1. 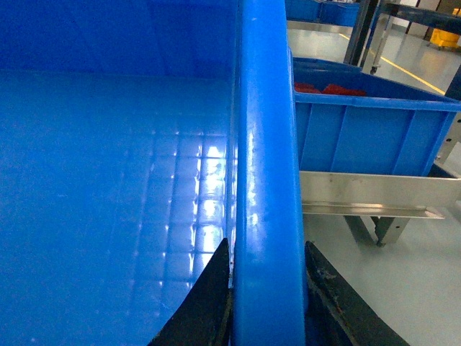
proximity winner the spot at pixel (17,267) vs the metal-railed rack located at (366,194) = the spot at pixel (17,267)
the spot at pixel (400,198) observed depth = 0.66 m
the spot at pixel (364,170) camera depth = 0.62 m
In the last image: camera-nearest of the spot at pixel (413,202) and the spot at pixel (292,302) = the spot at pixel (292,302)
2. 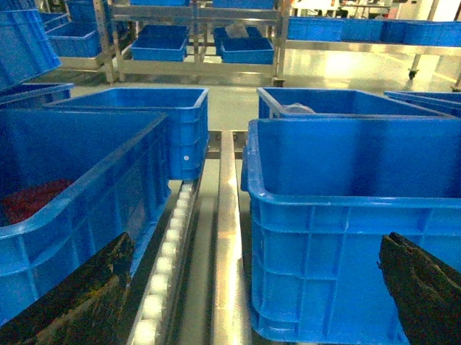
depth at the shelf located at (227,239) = 0.46 m
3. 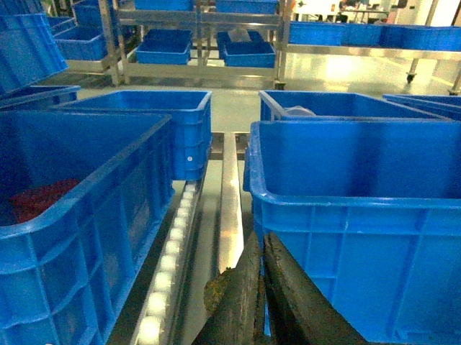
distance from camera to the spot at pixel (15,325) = 0.21 m
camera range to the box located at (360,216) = 0.24 m
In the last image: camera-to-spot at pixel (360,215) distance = 0.24 m
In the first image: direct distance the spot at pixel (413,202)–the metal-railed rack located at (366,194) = 0.12 m
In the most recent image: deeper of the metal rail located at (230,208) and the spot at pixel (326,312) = the metal rail located at (230,208)
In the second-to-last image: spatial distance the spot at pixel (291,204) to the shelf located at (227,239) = 0.24 m
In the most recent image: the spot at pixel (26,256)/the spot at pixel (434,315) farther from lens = the spot at pixel (434,315)
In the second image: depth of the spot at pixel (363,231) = 0.24 m
